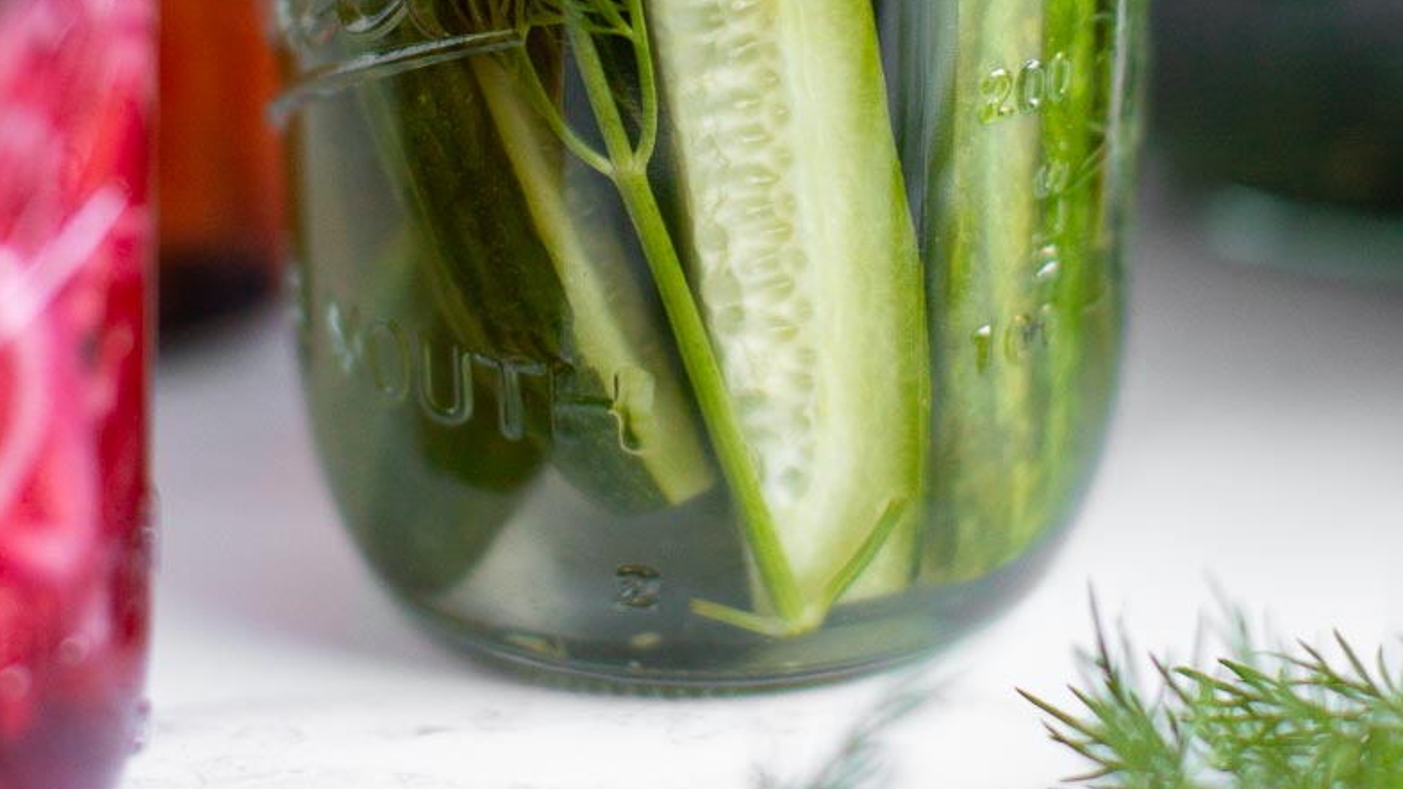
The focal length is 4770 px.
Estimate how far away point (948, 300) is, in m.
0.45
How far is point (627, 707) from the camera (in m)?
0.46
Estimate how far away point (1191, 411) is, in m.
0.53
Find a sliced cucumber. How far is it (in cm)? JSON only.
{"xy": [761, 90], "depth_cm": 43.4}
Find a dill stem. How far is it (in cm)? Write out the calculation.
Location: (688, 325)
Edge pixels: (572, 22), (796, 620)
Size in the image = sqrt((796 - 572)**2 + (620 - 22)**2) = 639 px
Physical size ~ 5.8 cm
Distance from the camera = focal length * physical size / size in the image = 4770 * 5.8 / 639 = 43.3 cm
